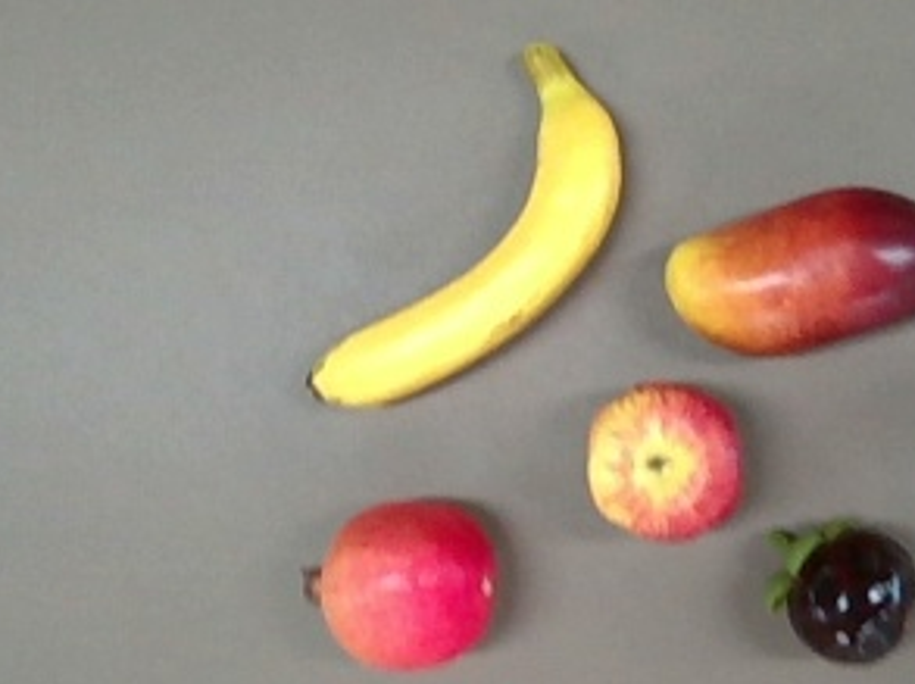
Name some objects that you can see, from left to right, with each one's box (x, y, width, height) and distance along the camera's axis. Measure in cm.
- red apple: [306, 500, 191, 172], 52.2 cm
- yellow banana: [309, 44, 312, 362], 53.5 cm
- red apple: [587, 381, 156, 159], 50.9 cm

